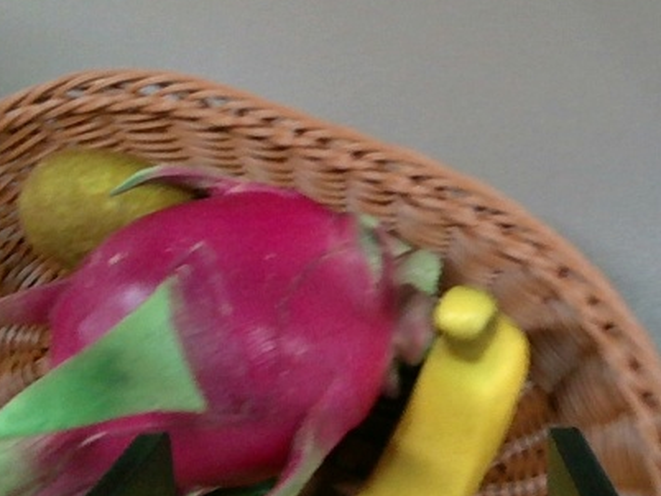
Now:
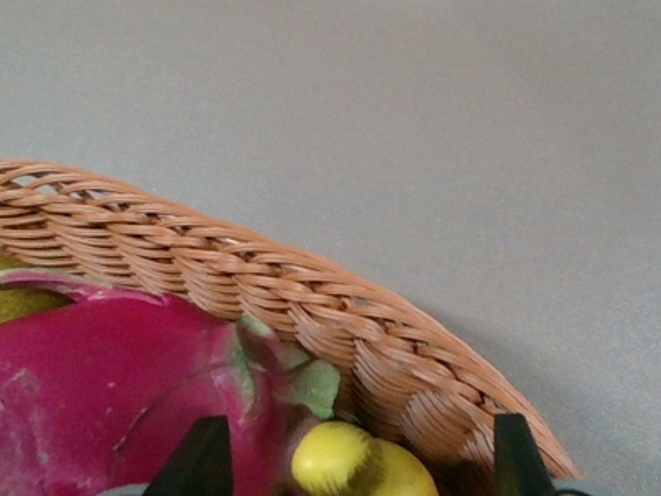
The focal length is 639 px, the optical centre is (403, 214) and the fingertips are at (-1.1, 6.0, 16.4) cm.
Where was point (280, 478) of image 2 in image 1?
[397, 340]
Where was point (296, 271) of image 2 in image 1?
[401, 168]
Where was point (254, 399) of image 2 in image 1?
[381, 273]
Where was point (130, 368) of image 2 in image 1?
[282, 244]
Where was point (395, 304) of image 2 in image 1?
[488, 195]
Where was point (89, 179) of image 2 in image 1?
[210, 88]
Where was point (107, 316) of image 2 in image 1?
[255, 203]
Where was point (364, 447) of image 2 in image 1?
[493, 304]
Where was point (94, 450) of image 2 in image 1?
[264, 306]
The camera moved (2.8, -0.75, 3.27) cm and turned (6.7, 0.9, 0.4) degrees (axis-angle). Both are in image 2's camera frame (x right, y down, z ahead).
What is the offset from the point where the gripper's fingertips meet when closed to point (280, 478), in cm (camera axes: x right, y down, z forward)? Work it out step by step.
Same point in image 1: (397, 340)
Lens distortion: small
Corrected for the turn = (397, 340) rotated by (-6.7, -0.9, -0.4) degrees = (388, 420)
Disparity in x = 388 - 280 = 108 px
Pixels from centre = 388 - 403 = -15 px
Depth = (focal length * move right - pixels from centre * move ahead) / disparity = (639 * 2.8 - (-15) * 3.27) / 108 = (1789.2 - (-49.05)) / 108 = 1838.25 / 108 = 17.0 cm
Right of the camera = (x - centre x) * depth / focal length = (280 - 403) * 17.0 / 639 = -3.3 cm
Down from the camera = (y - centre y) * depth / focal length = (478 - 214) * 17.0 / 639 = 7.0 cm
Offset = (right, down, depth) - fingertips = (-3.3, 7.0, 17.0) - (-1.1, 6.0, 16.4) = (-2.2, 1.0, 0.6) cm
Would the fingertips close on that exact spot? maybe
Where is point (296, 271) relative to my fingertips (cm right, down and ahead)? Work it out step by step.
Same point in image 1: (401, 168)
Lens distortion: small
Corrected for the turn = (401, 168) rotated by (-6.7, -0.9, -0.4) degrees = (391, 243)
Disparity in x = 391 - 296 = 95 px
Pixels from centre = 391 - 403 = -12 px
Depth = (focal length * move right - pixels from centre * move ahead) / disparity = (639 * 2.8 - (-12) * 3.27) / 95 = (1789.2 - (-39.24)) / 95 = 1828.44 / 95 = 19.2 cm
Right of the camera = (x - centre x) * depth / focal length = (296 - 403) * 19.2 / 639 = -3.2 cm
Down from the camera = (y - centre y) * depth / focal length = (271 - 214) * 19.2 / 639 = 1.7 cm
Offset = (right, down, depth) - fingertips = (-3.2, 1.7, 19.2) - (-1.1, 6.0, 16.4) = (-2.1, -4.3, 2.8) cm
Would the fingertips close on that exact spot? no
